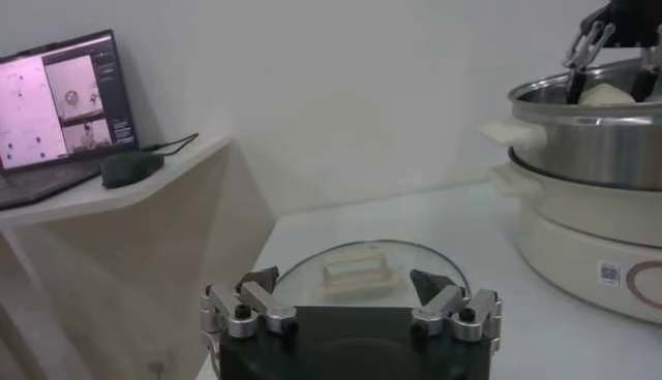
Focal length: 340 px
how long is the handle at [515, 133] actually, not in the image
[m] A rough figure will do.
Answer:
About 0.07m.
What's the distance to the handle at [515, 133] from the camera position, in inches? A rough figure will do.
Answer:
About 14in.
